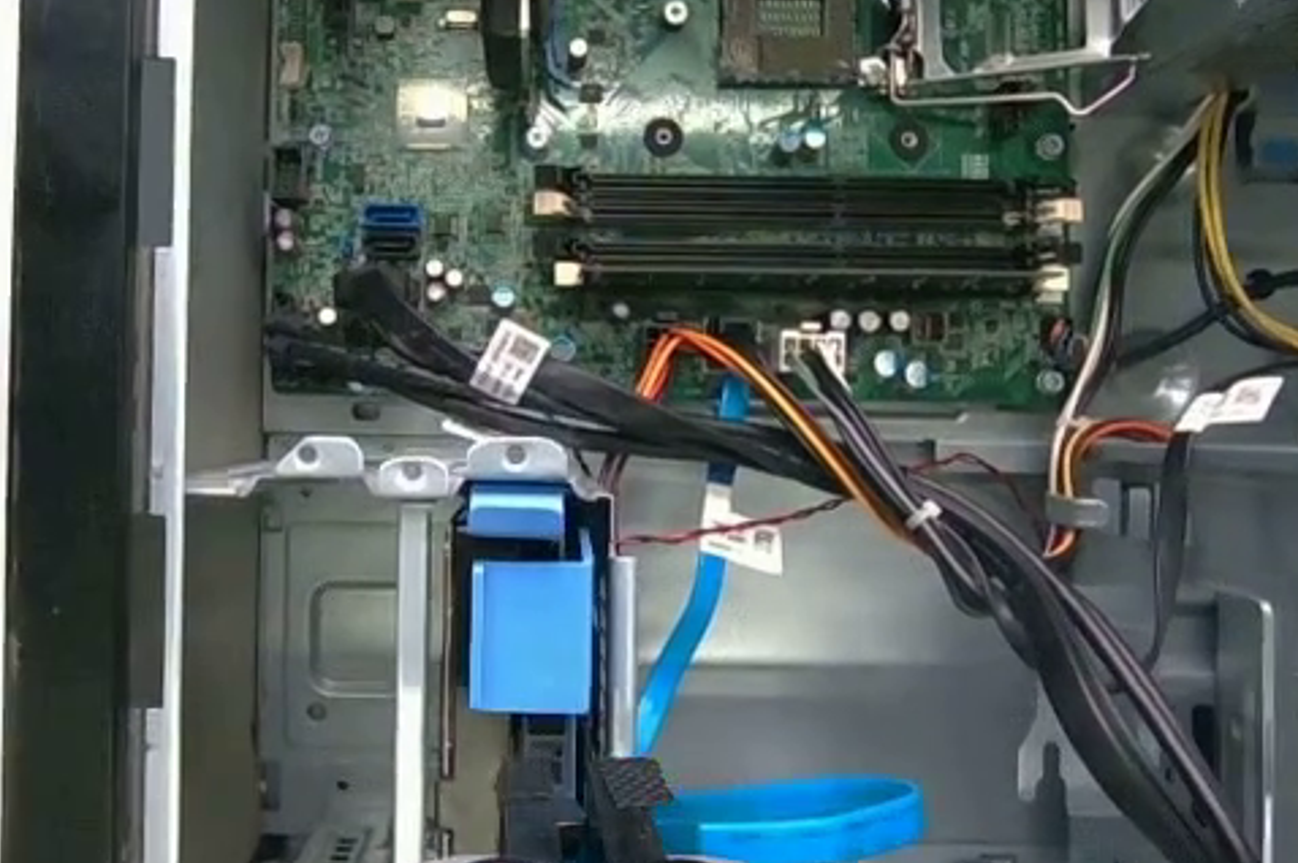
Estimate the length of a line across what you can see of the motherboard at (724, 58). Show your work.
Physical size ≈ 23.3 cm
Opposite edges: (279, 44), (1060, 70)
Apparent size = sqrt((1060 - 279)^2 + (70 - 44)^2) = 781 px
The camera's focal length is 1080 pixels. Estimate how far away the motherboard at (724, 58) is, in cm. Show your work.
Distance = focal length * physical size / apparent size = 1080 * 23.3 / 781 = 32.2 cm
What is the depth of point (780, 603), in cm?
34.6
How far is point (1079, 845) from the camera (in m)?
0.324
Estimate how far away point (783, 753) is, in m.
0.344
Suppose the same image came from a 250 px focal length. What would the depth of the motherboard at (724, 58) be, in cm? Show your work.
Distance = focal length * physical size / apparent size = 250 * 23.3 / 781 = 7.5 cm
